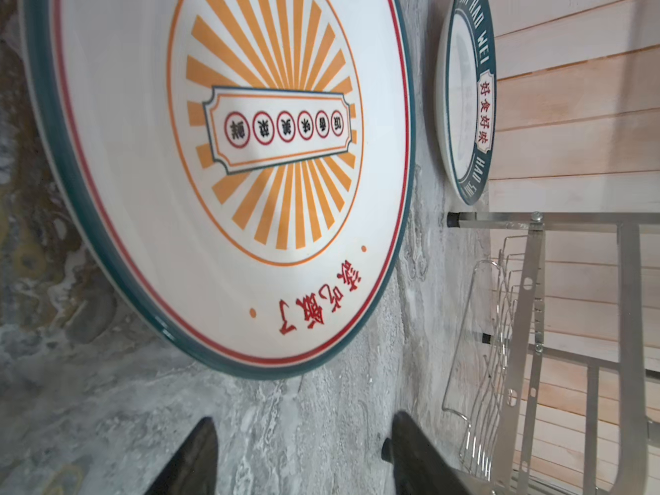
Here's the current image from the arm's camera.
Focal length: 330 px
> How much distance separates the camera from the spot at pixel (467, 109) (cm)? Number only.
39.6
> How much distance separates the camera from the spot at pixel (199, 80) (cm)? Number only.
11.0
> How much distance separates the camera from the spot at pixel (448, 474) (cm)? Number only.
7.3
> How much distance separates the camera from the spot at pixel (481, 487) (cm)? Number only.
23.2
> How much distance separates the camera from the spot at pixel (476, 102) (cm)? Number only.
40.2
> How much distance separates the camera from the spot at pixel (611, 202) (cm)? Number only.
48.5
